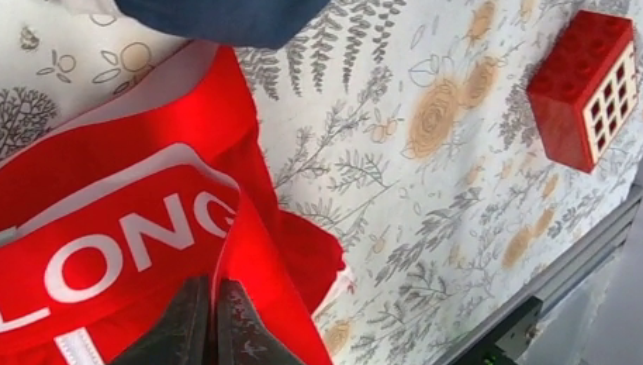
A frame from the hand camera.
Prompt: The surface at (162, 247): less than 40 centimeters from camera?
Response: Yes.

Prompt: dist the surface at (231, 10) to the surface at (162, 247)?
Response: The surface at (162, 247) lies at a distance from the surface at (231, 10) of about 7 centimeters.

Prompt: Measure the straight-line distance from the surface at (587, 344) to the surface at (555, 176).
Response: Measured point to point, the surface at (587, 344) and the surface at (555, 176) are 44 centimeters apart.

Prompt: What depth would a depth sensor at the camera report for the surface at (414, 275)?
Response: Measured from the camera, the surface at (414, 275) is 41 centimeters away.

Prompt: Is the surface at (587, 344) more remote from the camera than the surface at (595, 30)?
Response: Yes.

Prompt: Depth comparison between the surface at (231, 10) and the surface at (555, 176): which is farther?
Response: Comparing the surface at (555, 176) and the surface at (231, 10), the more distant object is the surface at (555, 176).

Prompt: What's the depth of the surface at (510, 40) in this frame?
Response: The camera sees the surface at (510, 40) at a depth of 38 centimeters.

